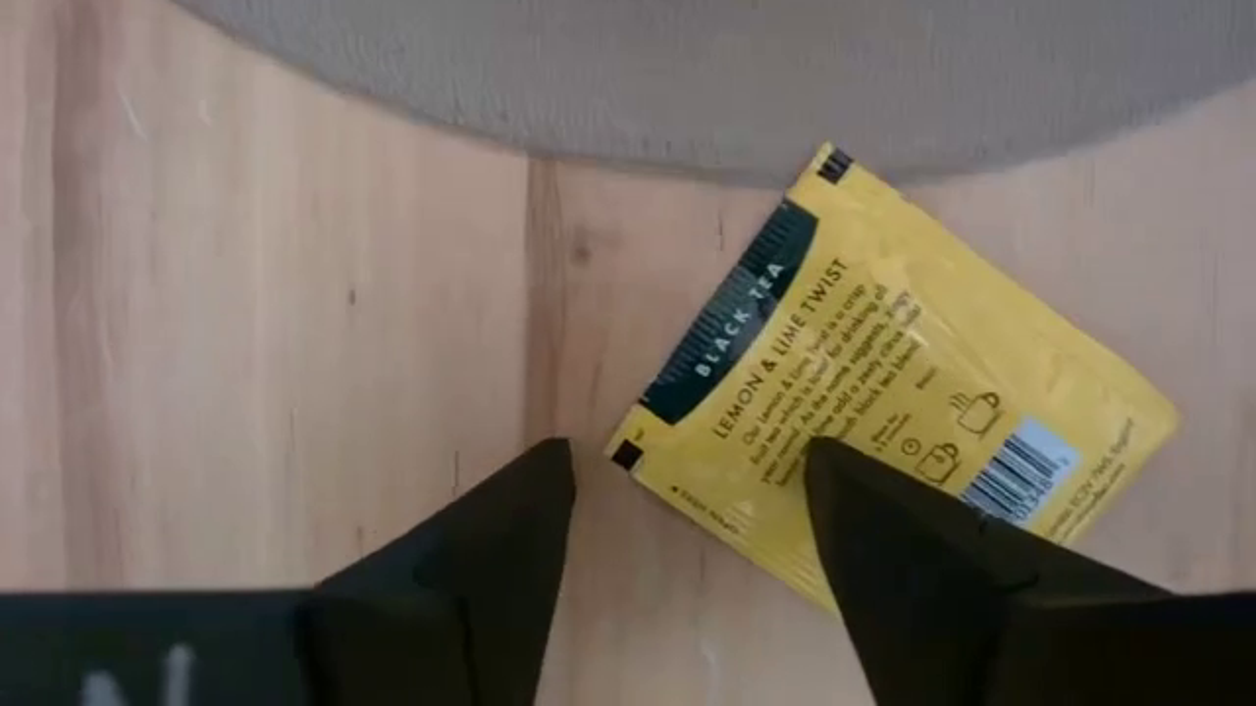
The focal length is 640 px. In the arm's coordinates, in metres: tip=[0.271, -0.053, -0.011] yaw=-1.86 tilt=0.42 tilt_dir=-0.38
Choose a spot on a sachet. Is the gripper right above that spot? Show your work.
Sachet: pixel (893, 414)
Where the gripper would land: (691, 469)
Error right in the image ≈ 0.034 m
Error up in the image ≈ 0.010 m
Image right, in the arm's axes = (cos(yaw), sin(yaw)) = (cos(-1.86), sin(-1.86)) = (-0.285, -0.958)
Image up, in the arm's axes = (-sin(yaw), cos(yaw)) = (0.958, -0.285)
Move = error right · image right + error up · image up = 0.034 · (-0.285, -0.958) + 0.010 · (0.958, -0.285) = (0.000, -0.035) m
New position = tip + move = (0.271, -0.053) + (0.000, -0.035) = (0.271, -0.088) m
Length of the move = √(0.000² + (-0.035)²) = 0.035 m
Lined up (within 0.02 m)? 0.035 ≥ 0.02, so no
